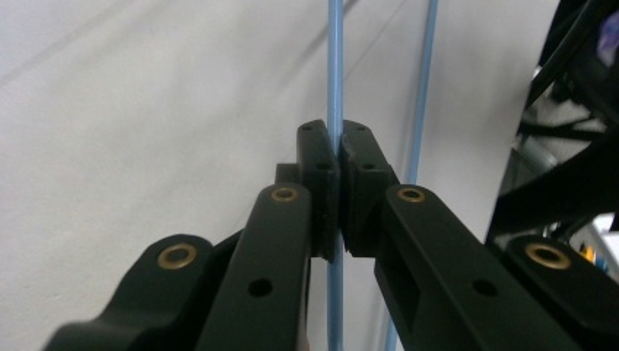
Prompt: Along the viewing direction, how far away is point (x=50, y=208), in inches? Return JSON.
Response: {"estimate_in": 4.0}

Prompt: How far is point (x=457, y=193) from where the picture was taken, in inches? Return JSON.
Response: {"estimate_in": 6.7}

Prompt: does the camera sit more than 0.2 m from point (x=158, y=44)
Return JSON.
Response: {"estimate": false}

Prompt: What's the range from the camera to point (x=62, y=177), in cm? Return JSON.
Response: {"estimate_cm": 10.5}

